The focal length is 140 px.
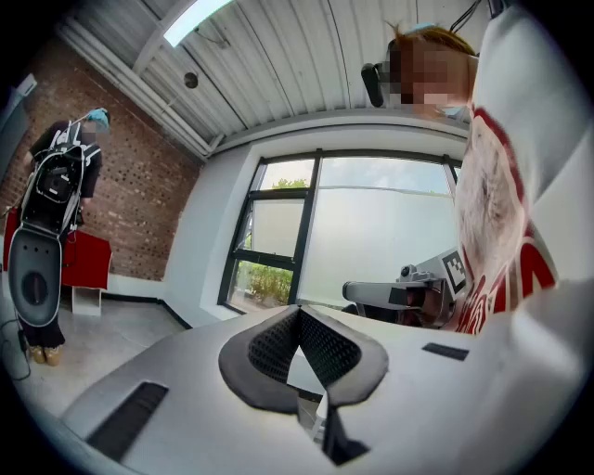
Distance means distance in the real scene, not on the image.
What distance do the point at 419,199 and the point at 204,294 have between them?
8.454 ft

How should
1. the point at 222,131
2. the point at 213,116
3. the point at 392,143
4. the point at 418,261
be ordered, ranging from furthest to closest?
the point at 222,131
the point at 213,116
the point at 392,143
the point at 418,261

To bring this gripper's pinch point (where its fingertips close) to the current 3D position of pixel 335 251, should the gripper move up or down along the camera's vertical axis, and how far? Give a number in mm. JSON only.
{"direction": "down", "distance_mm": 98}

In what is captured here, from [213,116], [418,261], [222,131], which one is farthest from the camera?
[222,131]

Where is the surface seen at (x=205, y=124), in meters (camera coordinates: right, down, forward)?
(-1.580, -1.905, 1.734)

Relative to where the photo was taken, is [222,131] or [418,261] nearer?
[418,261]

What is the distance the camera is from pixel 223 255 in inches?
62.05

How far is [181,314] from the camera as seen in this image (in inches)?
51.93

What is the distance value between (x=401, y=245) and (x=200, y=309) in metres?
2.176

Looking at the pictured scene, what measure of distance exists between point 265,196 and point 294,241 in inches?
29.15

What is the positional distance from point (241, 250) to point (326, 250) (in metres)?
0.994

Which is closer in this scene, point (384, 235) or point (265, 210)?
point (384, 235)

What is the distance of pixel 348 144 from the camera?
154.9 cm

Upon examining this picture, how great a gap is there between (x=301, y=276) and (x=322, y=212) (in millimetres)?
729

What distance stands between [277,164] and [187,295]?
2.207 meters

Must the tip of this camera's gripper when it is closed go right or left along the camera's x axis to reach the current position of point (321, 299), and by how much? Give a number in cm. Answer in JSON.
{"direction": "right", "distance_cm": 21.1}

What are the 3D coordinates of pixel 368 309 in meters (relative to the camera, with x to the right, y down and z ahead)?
(0.095, 0.100, 0.167)

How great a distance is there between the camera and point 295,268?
1.335 m

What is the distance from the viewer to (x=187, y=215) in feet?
6.115

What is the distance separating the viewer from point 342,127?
138.5 centimetres

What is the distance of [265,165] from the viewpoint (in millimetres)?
2108

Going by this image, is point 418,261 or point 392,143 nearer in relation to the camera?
point 418,261

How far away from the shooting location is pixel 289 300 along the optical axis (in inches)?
49.45

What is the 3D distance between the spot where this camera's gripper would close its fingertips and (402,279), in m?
0.187

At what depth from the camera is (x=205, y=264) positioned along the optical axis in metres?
1.392

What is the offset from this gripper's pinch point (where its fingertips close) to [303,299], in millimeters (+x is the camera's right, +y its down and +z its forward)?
(35, 568, 1207)

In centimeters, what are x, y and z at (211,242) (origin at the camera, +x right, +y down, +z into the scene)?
(-101.0, 6.9, 146.3)
